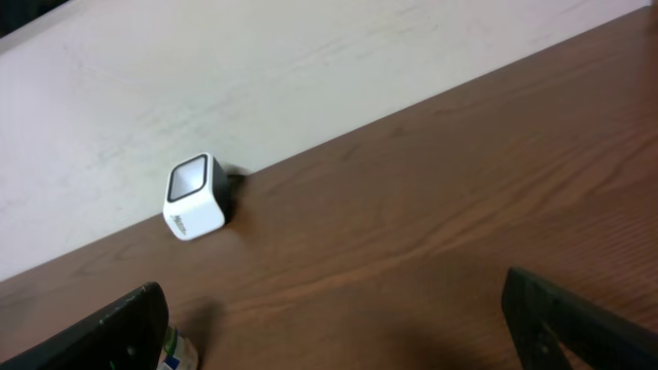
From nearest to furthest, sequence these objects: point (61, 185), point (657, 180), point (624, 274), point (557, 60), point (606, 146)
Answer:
point (624, 274) < point (657, 180) < point (606, 146) < point (557, 60) < point (61, 185)

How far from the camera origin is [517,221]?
0.967ft

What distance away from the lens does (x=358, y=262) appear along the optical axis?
337mm

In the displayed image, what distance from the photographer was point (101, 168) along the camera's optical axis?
24.52 inches

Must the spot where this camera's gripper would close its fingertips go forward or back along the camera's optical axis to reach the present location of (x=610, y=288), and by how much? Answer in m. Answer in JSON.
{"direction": "forward", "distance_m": 0.126}

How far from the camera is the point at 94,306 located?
1.580 feet

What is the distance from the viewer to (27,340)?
0.48 metres

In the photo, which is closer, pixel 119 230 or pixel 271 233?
pixel 271 233

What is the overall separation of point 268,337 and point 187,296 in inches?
6.10

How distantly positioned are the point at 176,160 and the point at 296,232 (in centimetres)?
33.0

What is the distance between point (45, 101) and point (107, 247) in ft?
0.92

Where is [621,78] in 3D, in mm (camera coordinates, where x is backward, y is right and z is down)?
(-399, 357, -127)

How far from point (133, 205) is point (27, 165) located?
0.19 metres

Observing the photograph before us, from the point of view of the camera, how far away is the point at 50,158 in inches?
23.98

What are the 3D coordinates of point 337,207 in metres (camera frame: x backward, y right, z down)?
(-0.431, 0.015, 0.030)

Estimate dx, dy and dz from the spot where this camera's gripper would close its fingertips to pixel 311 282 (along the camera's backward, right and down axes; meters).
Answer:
(-0.249, -0.015, 0.067)

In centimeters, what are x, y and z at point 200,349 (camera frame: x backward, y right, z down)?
(-33.1, -12.5, 16.6)

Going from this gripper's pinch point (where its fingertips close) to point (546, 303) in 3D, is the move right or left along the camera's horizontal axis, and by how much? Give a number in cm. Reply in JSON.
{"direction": "right", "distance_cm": 5.1}

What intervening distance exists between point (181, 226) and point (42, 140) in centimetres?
33.4

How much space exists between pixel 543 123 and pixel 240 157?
477 mm

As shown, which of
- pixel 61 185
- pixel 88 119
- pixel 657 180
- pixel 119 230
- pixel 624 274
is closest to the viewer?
pixel 624 274

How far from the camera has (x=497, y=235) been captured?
29.1 centimetres

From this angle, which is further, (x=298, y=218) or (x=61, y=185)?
(x=61, y=185)

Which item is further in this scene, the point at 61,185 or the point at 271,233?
the point at 61,185

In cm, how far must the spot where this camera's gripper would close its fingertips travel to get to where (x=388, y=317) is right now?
20.0

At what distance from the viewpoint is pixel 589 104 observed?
0.39 metres

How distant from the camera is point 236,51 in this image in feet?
1.73
